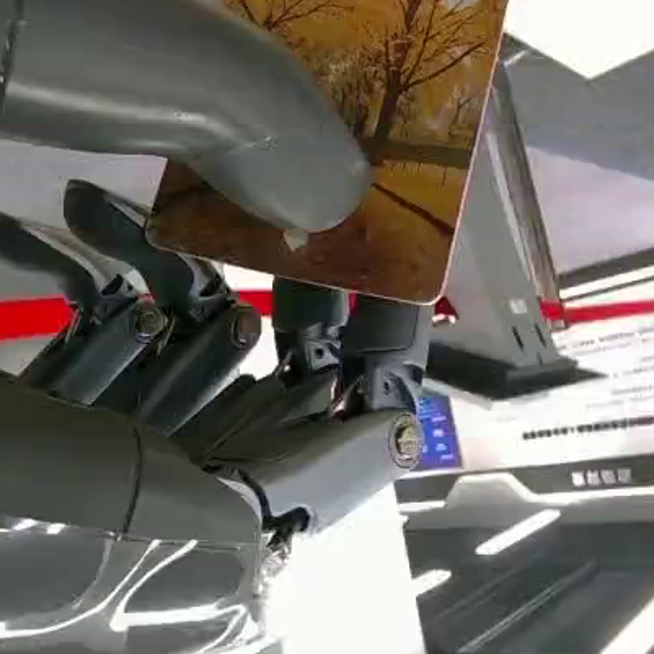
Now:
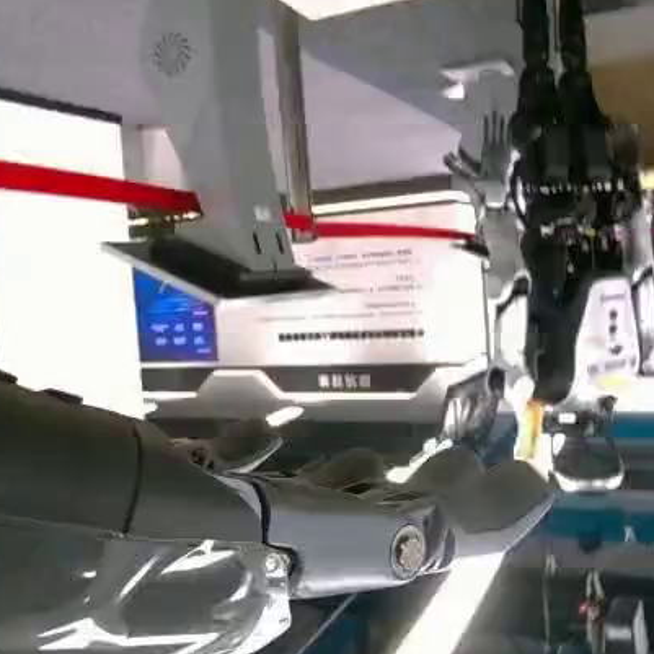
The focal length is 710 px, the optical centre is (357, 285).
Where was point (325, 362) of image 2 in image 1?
[577, 458]
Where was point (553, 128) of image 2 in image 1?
out of view
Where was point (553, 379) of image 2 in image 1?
out of view
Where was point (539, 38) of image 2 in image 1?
out of view
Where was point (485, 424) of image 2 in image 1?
out of view
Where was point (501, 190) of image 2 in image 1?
out of view
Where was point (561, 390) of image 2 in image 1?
out of view
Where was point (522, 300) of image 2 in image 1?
out of view
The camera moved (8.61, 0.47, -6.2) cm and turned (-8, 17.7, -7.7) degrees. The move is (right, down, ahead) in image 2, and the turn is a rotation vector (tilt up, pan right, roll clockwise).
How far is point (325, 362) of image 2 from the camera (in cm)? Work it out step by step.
Same point in image 1: (577, 458)
Lens distortion: small
With the camera's turn undone = (577, 458) rotated by (8, -17.7, 7.7) degrees = (332, 362)
Parallax in x = 332 − 325 = 7 px, too small to triangulate
Depth ≈ 791.1 cm
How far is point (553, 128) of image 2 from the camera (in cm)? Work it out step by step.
Same point in image 1: out of view, so can't triangulate
Depth ≈ 207.1 cm
